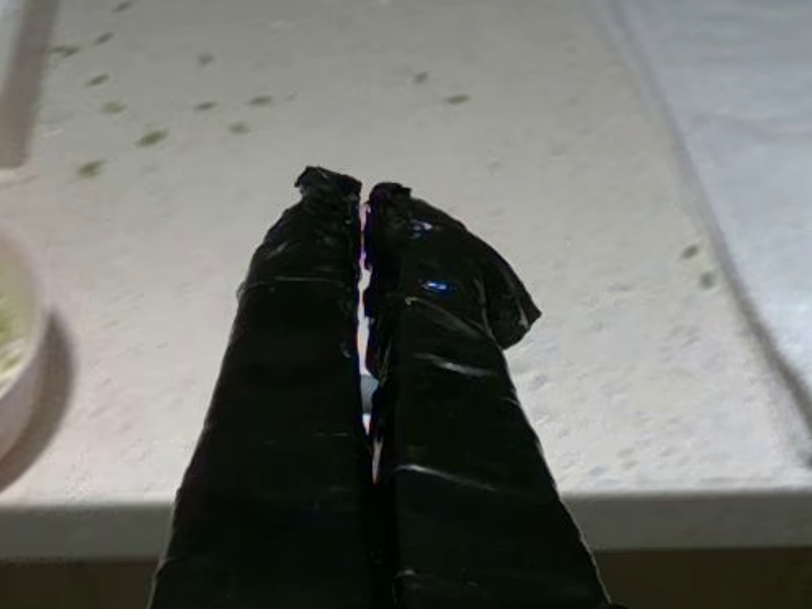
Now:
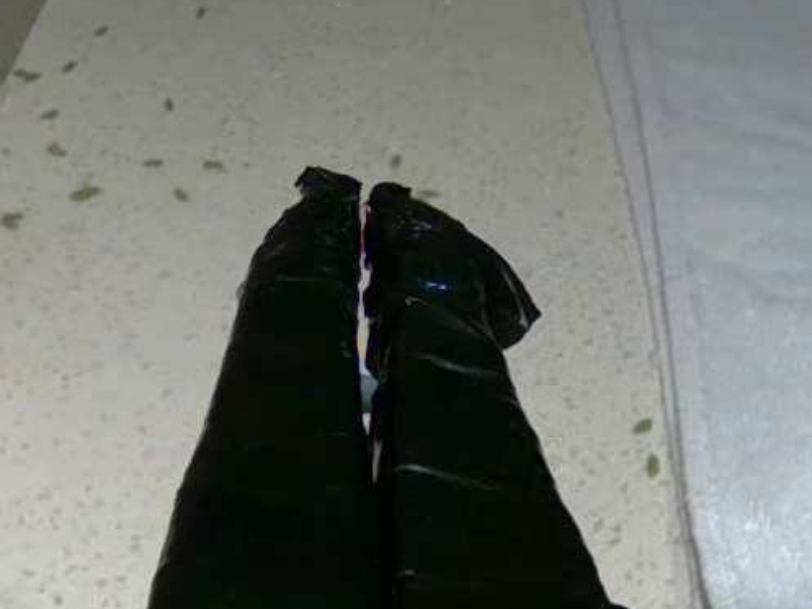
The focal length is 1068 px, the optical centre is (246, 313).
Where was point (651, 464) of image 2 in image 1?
[705, 279]
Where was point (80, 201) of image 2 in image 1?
[148, 146]
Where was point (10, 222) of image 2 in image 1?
[90, 171]
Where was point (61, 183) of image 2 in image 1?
[126, 134]
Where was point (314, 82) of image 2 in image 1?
[330, 24]
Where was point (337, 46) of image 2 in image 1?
out of view
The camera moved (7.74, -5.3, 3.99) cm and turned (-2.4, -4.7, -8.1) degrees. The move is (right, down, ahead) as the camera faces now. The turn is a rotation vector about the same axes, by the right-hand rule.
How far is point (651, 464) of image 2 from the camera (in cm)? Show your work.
In image 1: (705, 279)
Lens distortion: small
Without the rotation = (705, 279) rotated by (2.4, 4.7, 8.1) degrees = (817, 306)
Disparity in x = 817 - 651 = 166 px
Pixels from centre = 817 - 246 = 571 px
Depth = (focal length × move right - pixels from centre × move ahead) / disparity = (1068 × 7.74 - 571 × 3.99) / 166 = (8266.32 - 2278.29) / 166 = 5988.03 / 166 = 36.1 cm
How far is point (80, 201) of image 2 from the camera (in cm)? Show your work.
In image 1: (148, 146)
Lens distortion: small
Without the rotation = (148, 146) rotated by (2.4, 4.7, 8.1) degrees = (263, 95)
Disparity in x = 263 - 80 = 183 px
Pixels from centre = 263 - 246 = 17 px
Depth = (focal length × move right - pixels from centre × move ahead) / disparity = (1068 × 7.74 - 17 × 3.99) / 183 = (8266.32 - 67.83) / 183 = 8198.49 / 183 = 44.8 cm
